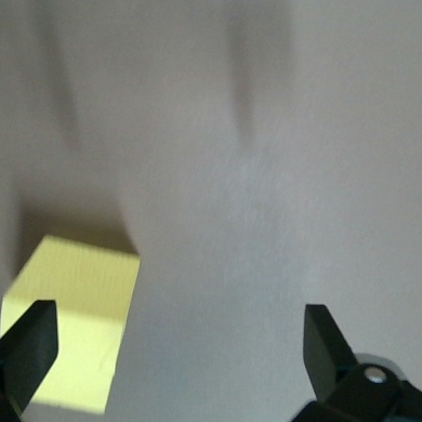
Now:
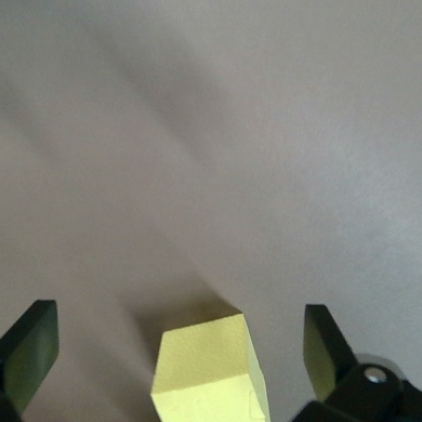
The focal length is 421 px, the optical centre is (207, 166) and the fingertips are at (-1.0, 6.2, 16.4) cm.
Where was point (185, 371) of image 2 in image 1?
[53, 291]
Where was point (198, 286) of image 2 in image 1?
[108, 208]
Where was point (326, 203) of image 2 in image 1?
[287, 195]
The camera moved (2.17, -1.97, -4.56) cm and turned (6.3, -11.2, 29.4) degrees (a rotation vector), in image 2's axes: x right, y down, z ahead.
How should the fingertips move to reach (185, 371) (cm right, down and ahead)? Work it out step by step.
In image 1: (53, 291)
Lens distortion: small
With the camera's turn undone = (53, 291) rotated by (-6.3, 11.2, -29.4) degrees = (225, 377)
Shift in x = 225 - 185 = 40 px
Pixels from centre = 225 - 207 = 18 px
Depth = (focal length * move right - pixels from centre * move ahead) / shift = (421 * 2.17 - 18 * (-4.56)) / 40 = (913.57 - (-82.08)) / 40 = 995.65 / 40 = 24.9 cm
Right of the camera = (x - centre x) * depth / focal length = (185 - 207) * 24.9 / 421 = -1.3 cm
Down from the camera = (y - centre y) * depth / focal length = (371 - 166) * 24.9 / 421 = 12.1 cm
From the fingertips = (right, down, depth) - fingertips = (-1.3, 12.1, 24.9) - (-1.0, 6.2, 16.4) = (-0.3, 5.9, 8.5) cm
Between the fingers? no
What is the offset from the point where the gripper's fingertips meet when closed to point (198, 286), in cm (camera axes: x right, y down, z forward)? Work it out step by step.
In image 1: (108, 208)
Lens distortion: small
With the camera's turn undone = (108, 208) rotated by (-6.3, 11.2, -29.4) degrees = (232, 275)
Shift in x = 232 - 198 = 34 px
Pixels from centre = 232 - 207 = 25 px
Depth = (focal length * move right - pixels from centre * move ahead) / shift = (421 * 2.17 - 25 * (-4.56)) / 34 = (913.57 - (-114)) / 34 = 1027.57 / 34 = 30.2 cm
Right of the camera = (x - centre x) * depth / focal length = (198 - 207) * 30.2 / 421 = -0.6 cm
Down from the camera = (y - centre y) * depth / focal length = (286 - 166) * 30.2 / 421 = 8.6 cm
From the fingertips = (right, down, depth) - fingertips = (-0.6, 8.6, 30.2) - (-1.0, 6.2, 16.4) = (0.4, 2.4, 13.8) cm
Between the fingers? no
